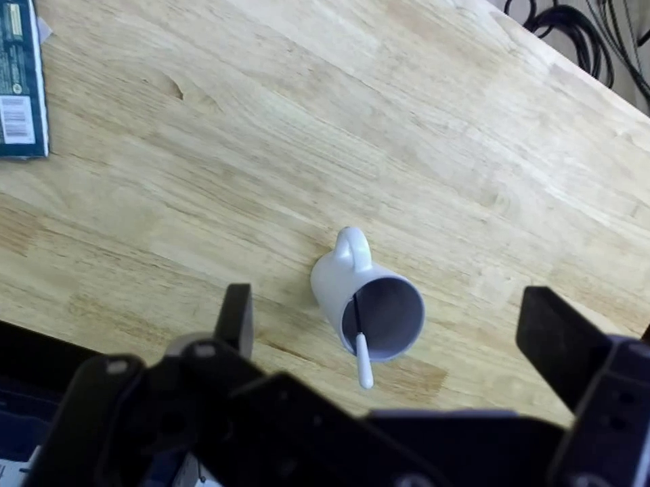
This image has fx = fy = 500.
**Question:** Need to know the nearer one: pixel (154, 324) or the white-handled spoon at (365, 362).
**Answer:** The white-handled spoon at (365, 362).

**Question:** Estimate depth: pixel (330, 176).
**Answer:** 54.0 cm.

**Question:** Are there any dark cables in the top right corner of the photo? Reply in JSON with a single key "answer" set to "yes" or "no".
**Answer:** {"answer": "yes"}

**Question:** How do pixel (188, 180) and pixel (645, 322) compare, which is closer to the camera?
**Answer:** Pixel (188, 180).

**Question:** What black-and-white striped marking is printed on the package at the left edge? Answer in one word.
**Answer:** Barcode

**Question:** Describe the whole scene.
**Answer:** A pale mug with a white-handled utensil in it is on a light wooden tabletop, seen from above between the dark jaws of a gripper. Part of a teal package shows at the left edge, and black cables are bunched beyond the table in the top right corner.

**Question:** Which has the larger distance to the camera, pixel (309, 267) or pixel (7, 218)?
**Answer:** Pixel (309, 267).

